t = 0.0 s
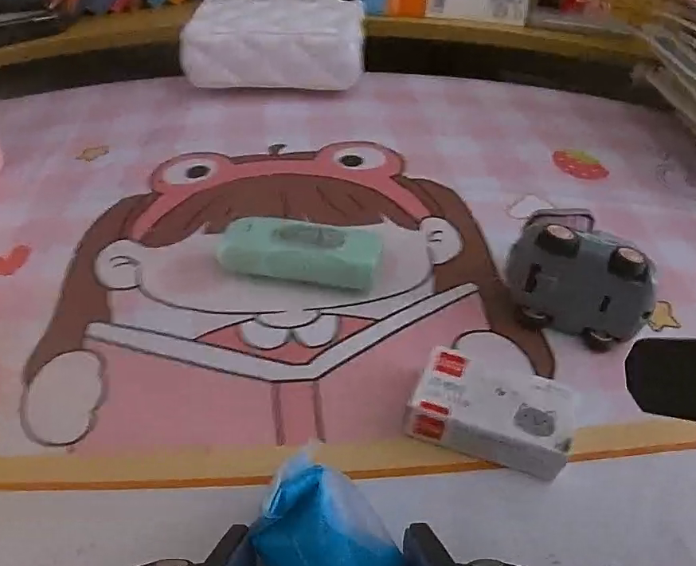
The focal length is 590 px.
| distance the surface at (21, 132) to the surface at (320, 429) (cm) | 33.7 |
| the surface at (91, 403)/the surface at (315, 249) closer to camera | surface at (91, 403) |
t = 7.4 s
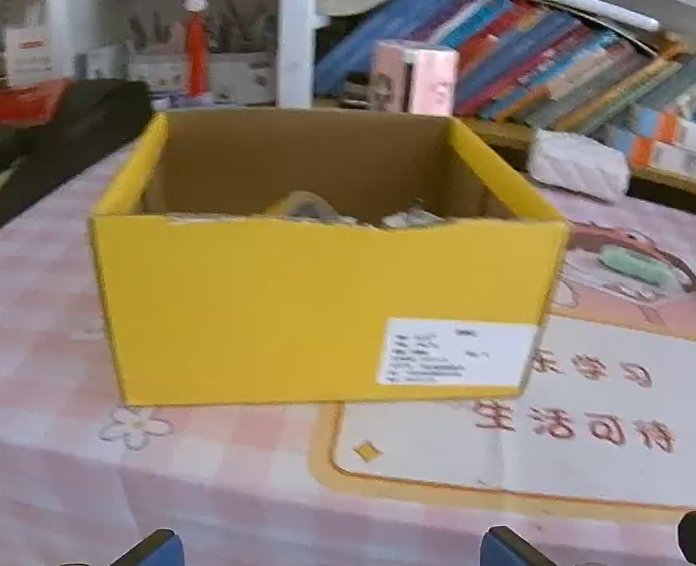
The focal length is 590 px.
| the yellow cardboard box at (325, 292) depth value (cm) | 29.3 |
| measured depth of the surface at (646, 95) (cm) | 75.4 |
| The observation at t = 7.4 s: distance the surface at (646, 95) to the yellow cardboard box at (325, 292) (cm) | 69.7 |
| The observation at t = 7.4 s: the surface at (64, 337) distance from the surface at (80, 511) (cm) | 12.3 |
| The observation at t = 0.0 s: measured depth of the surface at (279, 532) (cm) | 12.5 |
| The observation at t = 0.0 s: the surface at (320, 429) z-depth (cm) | 19.2 |
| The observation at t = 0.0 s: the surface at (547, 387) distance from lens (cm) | 19.0 |
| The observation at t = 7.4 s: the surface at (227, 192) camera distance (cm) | 47.6 |
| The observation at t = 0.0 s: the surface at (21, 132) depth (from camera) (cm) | 37.8 |
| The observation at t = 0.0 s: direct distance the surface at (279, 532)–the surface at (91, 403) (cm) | 10.4 |
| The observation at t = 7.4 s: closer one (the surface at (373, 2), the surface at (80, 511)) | surface at (80, 511) |
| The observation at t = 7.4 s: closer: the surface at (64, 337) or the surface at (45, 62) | surface at (64, 337) |
